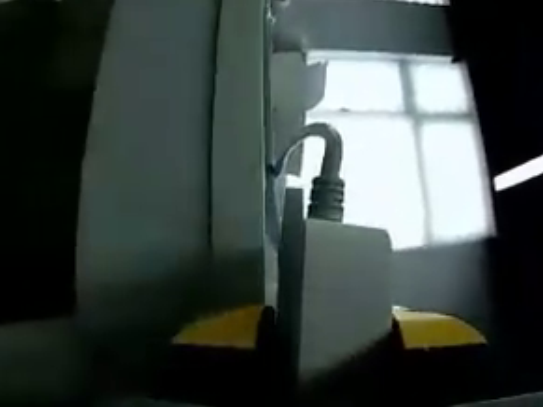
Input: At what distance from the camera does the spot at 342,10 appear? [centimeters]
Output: That's 299.7 centimeters.
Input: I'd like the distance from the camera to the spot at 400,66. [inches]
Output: The spot at 400,66 sits about 116.2 inches away.
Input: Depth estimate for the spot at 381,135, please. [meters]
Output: Maybe 2.845 meters.
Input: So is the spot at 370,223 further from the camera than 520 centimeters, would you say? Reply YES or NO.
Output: NO
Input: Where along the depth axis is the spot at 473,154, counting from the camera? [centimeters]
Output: 283.0 centimeters or so.
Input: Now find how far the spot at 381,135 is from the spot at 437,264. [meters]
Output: It comes to 1.069 meters.
